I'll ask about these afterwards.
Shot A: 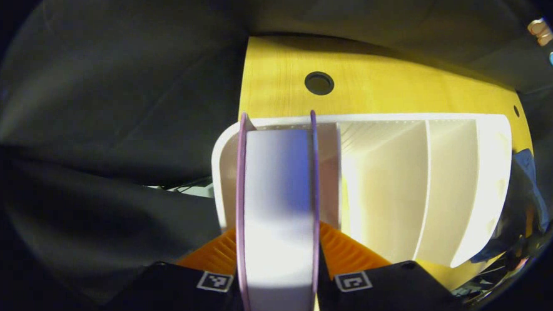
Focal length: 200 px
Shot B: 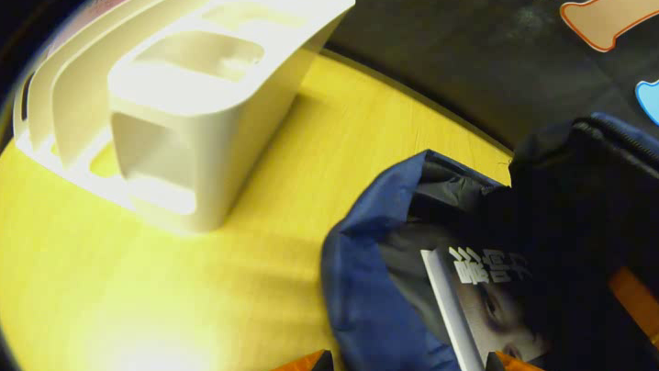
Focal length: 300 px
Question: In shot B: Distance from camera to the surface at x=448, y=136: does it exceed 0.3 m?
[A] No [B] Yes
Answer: B

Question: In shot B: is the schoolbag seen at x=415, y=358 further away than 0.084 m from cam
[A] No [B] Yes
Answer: B

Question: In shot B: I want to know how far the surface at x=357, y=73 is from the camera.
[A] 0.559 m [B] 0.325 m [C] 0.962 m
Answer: A

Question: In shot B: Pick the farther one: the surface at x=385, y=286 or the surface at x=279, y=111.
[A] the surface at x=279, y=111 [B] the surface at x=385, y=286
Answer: A

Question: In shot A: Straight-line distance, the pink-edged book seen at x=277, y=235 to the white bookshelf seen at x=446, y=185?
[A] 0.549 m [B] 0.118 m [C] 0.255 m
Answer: C

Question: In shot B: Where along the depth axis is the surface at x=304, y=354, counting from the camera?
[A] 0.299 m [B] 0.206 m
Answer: B

